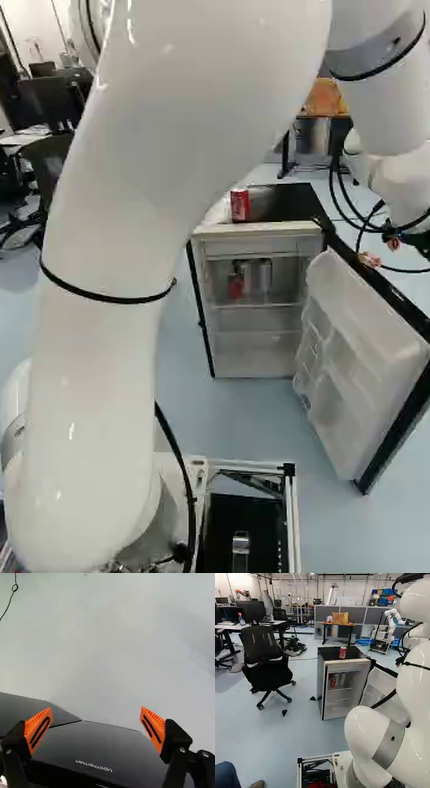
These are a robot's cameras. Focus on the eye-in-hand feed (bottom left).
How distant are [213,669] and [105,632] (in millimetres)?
1016

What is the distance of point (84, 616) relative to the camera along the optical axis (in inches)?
50.77

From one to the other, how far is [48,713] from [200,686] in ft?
3.885

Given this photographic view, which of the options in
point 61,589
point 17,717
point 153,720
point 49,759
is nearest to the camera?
point 153,720

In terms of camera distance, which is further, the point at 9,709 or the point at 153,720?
the point at 9,709

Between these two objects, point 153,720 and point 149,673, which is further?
point 149,673

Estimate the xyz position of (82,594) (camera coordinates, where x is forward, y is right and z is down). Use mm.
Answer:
(1383, -313, -1044)

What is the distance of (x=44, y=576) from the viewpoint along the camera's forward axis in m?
1.545

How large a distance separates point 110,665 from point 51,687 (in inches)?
24.74

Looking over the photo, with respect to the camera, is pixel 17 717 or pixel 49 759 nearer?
pixel 49 759

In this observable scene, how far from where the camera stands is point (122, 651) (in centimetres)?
112.6

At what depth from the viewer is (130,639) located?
3.810 ft

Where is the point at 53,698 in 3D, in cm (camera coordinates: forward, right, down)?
(104.0, -52.1, 17.8)

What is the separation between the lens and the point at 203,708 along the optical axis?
0.940m

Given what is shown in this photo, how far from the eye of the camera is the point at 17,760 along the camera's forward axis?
0.086 metres

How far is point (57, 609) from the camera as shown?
4.435ft

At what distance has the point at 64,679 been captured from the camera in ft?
3.559

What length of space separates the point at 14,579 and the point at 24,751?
2.584 metres

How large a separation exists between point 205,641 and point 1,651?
2.174m

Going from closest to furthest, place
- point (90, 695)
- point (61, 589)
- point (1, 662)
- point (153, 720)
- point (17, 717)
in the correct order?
point (153, 720), point (17, 717), point (90, 695), point (1, 662), point (61, 589)

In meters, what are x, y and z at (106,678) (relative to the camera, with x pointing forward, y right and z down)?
(1.053, -0.012, -0.017)

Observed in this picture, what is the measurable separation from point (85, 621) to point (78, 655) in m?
0.420

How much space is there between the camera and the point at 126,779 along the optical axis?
6.96 inches
